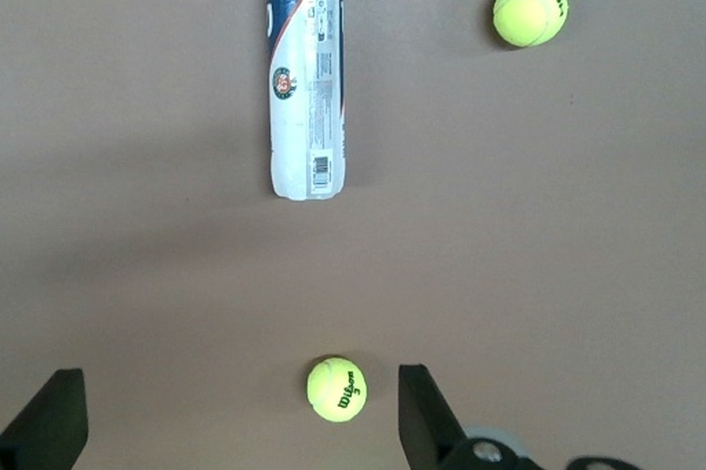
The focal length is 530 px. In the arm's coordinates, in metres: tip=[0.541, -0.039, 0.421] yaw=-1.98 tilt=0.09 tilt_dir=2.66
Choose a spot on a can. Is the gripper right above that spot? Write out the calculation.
Can: at (304, 3)
Going straight down, the gripper lands at: (266, 154)
Error right in the image: about 0.037 m
Error up in the image: about 0.148 m
Image right, in the arm's axes = (cos(yaw), sin(yaw)) = (cos(-1.98), sin(-1.98)) = (-0.398, -0.917)
Image up, in the arm's axes = (-sin(yaw), cos(yaw)) = (0.917, -0.398)
Move = error right * image right + error up * image up = 0.037 * (-0.398, -0.917) + 0.148 * (0.917, -0.398) = (0.121, -0.093) m
Goal = tip + move = (0.541, -0.039) + (0.121, -0.093) = (0.662, -0.132) m
Distance to move = sqrt(0.121^2 + (-0.093)^2) = 0.153 m
Lined up (within 0.02 m)? 0.153 >= 0.02, so no
